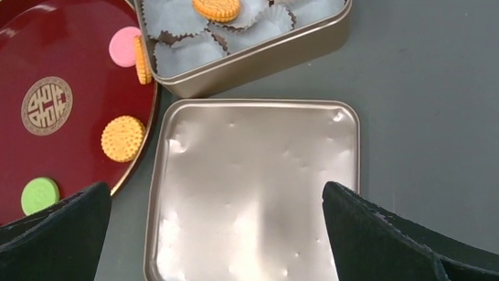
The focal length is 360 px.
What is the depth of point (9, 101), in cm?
42.9
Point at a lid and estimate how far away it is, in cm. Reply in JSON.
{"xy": [252, 240], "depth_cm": 32.3}
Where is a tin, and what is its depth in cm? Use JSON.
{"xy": [252, 70], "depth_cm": 33.4}
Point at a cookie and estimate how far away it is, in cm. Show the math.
Pixel: (217, 2)
Edges: (193, 5), (239, 5)
Apparent size = 239 - 193 = 46 px
Actual size: about 4.7 cm
Depth = focal length * actual size / apparent size = 360 * 4.7 / 46 = 36.8 cm
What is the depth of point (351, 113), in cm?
32.0
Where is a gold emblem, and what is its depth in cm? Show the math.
Pixel: (47, 105)
Edges: (33, 133), (60, 79)
Apparent size = sqrt((60 - 33)^2 + (133 - 79)^2) = 60 px
Actual size: about 7.0 cm
Depth = focal length * actual size / apparent size = 360 * 7.0 / 60 = 42.0 cm
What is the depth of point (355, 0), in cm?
34.7
